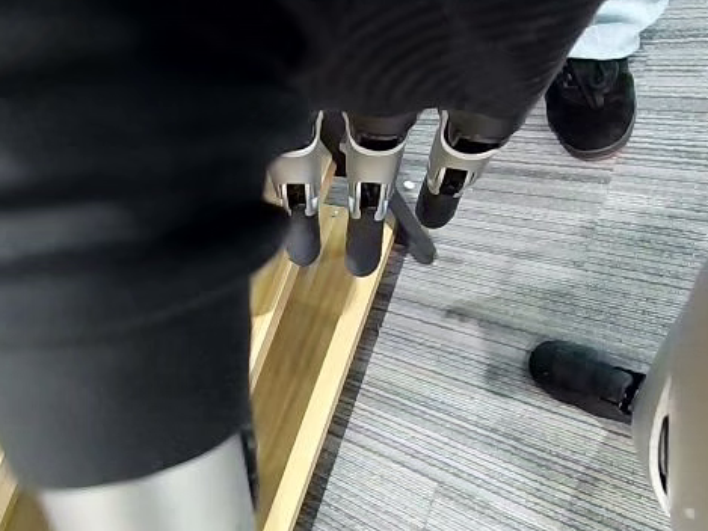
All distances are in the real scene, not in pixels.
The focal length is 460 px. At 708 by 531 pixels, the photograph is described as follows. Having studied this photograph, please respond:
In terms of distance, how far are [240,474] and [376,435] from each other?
56.4 cm

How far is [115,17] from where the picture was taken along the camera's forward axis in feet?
0.138

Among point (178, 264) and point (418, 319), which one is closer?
point (178, 264)

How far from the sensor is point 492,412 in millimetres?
546

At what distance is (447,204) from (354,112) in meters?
0.085

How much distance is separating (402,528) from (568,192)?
0.465m

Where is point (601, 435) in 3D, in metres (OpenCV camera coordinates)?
(0.266, 0.184, 0.496)

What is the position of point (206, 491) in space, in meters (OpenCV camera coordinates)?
(-0.020, 0.031, 0.060)

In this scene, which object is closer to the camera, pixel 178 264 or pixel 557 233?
pixel 178 264

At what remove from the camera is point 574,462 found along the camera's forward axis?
1.635 feet

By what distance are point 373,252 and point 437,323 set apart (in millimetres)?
452

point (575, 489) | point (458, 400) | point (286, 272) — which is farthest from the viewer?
point (458, 400)

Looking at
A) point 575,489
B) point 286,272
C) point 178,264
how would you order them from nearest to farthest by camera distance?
point 178,264
point 286,272
point 575,489

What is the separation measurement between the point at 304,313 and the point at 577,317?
1.058ft

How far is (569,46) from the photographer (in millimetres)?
77

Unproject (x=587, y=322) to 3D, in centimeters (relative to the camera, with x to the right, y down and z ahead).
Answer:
(26.8, 6.6, 53.5)

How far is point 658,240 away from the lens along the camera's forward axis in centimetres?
53.2

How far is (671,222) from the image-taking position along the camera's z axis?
53.3 centimetres

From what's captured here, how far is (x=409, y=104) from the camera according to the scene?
86 millimetres

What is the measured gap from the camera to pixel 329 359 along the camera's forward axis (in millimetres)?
539

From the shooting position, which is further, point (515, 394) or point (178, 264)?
point (515, 394)

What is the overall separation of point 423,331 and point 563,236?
8.25 inches

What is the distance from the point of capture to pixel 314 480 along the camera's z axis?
0.609m
